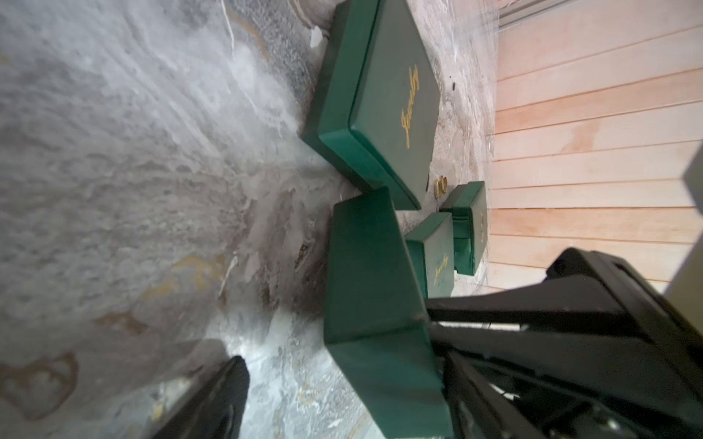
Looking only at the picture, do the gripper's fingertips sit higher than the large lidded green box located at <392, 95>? No.
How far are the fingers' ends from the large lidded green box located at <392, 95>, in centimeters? It's 11.4 cm.
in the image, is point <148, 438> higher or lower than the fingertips Point <148, 438> is lower in the image.
